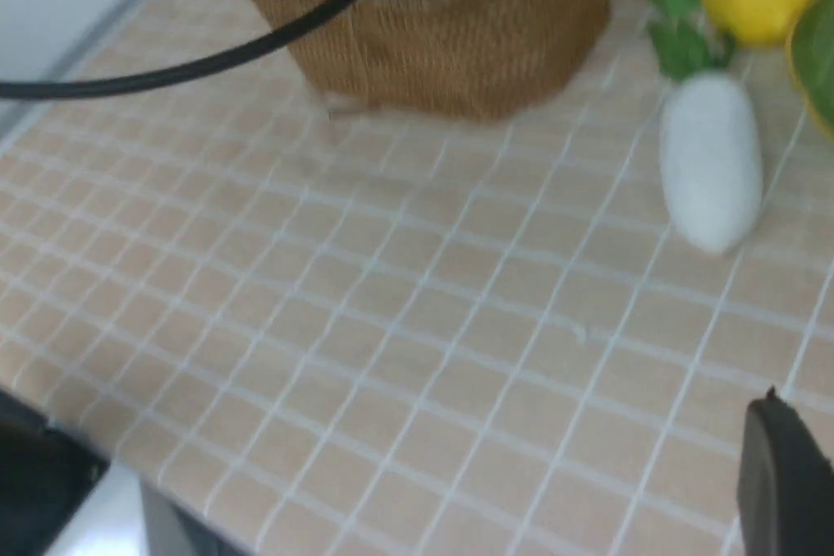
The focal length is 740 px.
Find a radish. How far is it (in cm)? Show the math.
Pixel: (708, 131)
Edges: (662, 111), (751, 104)
Apparent size = sqrt((751 - 662)^2 + (111 - 104)^2) = 89 px
Physical size ≈ 5.1 cm
Depth = focal length * physical size / apparent size = 740 * 5.1 / 89 = 42.4 cm
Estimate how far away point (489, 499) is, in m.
0.40
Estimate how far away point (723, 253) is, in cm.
43.5
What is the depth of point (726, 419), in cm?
38.2
